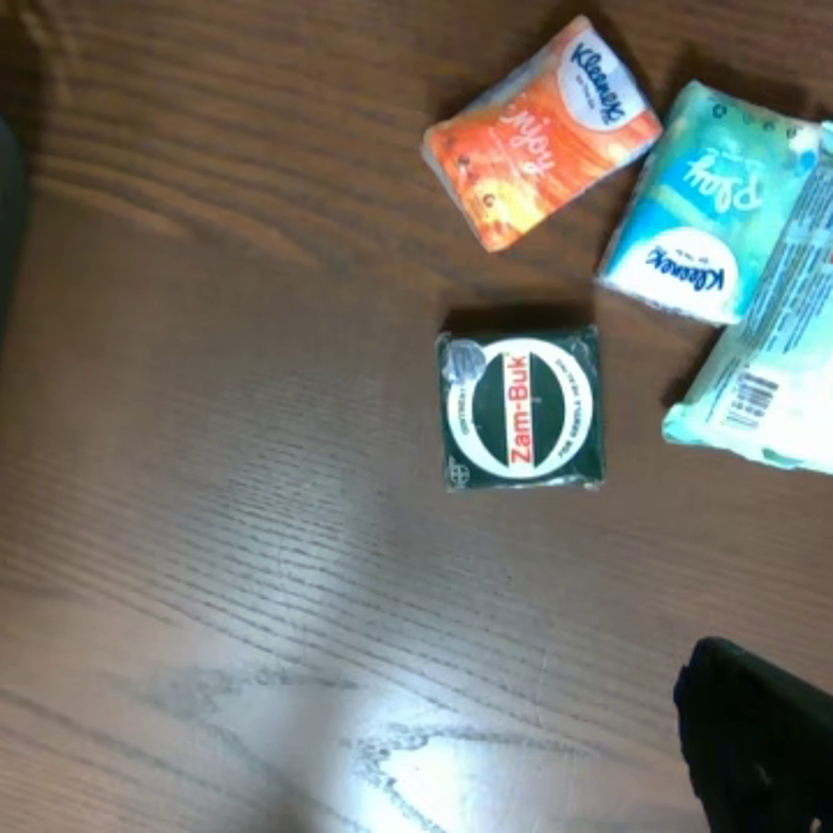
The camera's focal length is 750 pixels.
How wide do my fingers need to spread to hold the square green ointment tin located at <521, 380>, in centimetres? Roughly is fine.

6 cm

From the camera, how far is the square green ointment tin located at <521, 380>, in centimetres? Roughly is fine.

29 cm

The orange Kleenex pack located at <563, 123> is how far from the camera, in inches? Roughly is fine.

11 in

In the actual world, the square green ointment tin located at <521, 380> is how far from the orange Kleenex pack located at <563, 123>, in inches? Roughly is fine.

4 in

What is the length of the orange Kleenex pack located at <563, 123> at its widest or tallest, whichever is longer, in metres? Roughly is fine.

0.08 m

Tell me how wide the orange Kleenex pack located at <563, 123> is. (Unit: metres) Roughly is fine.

0.05 m

